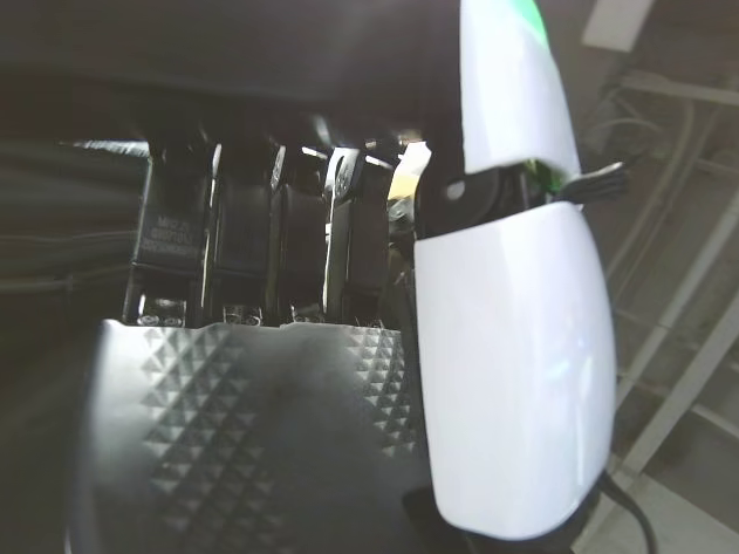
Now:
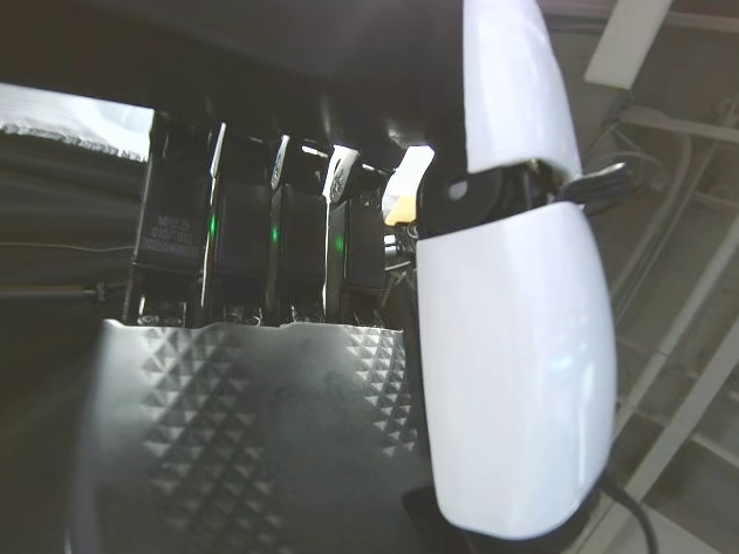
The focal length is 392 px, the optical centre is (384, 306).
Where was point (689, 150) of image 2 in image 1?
[691, 116]
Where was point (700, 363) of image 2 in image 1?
[702, 335]
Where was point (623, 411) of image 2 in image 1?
[624, 385]
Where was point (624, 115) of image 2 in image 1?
[625, 80]
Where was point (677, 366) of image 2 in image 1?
[678, 338]
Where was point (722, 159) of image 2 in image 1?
[725, 125]
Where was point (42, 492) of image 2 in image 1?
[16, 499]
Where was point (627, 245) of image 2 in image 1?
[627, 216]
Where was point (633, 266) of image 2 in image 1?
[633, 238]
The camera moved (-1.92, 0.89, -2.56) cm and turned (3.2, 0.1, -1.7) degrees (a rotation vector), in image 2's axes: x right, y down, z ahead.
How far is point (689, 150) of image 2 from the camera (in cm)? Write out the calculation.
Match in image 1: (691, 116)
Lens distortion: too large to triangulate
Estimated depth ≈ 177.2 cm
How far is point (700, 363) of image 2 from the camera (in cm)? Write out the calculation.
Match in image 1: (702, 335)
Lens distortion: too large to triangulate
Estimated depth ≈ 207.6 cm
